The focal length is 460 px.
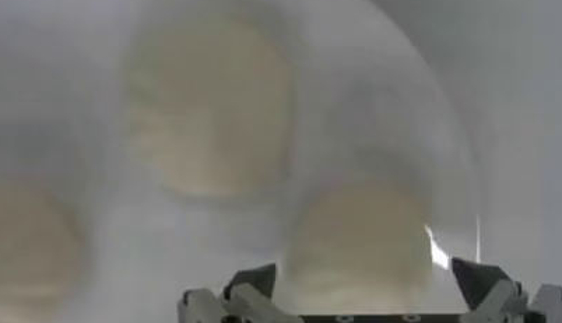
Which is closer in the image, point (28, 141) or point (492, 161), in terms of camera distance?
point (28, 141)

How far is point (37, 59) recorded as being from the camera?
8.55 inches

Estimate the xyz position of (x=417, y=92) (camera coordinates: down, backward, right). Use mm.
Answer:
(-37, -245, 74)

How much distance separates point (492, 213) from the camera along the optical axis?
0.29 metres

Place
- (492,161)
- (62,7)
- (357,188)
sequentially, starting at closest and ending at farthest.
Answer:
(62,7), (357,188), (492,161)

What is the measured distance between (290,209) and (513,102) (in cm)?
16.5

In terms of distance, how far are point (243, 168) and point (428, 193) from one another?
0.342 feet

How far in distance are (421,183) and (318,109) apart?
0.07m

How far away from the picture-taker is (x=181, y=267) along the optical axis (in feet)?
0.80

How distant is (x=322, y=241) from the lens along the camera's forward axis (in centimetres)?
25.2

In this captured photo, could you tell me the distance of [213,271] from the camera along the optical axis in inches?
9.73

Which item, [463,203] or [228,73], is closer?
[228,73]

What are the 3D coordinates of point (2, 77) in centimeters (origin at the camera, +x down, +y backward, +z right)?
(-3.6, -21.5, -11.7)

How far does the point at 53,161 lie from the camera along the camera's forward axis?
8.89 inches

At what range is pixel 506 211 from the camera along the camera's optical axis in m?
0.29

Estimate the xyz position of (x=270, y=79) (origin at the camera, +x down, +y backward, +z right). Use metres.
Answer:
(-0.042, -0.241, -0.005)

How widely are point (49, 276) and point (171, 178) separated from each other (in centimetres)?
6.9

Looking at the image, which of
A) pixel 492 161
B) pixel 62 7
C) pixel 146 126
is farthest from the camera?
pixel 492 161

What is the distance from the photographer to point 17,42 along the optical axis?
0.698ft

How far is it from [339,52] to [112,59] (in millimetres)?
108

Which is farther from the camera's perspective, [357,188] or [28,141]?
[357,188]

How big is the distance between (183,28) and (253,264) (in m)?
0.12

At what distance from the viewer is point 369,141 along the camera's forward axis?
0.25 metres
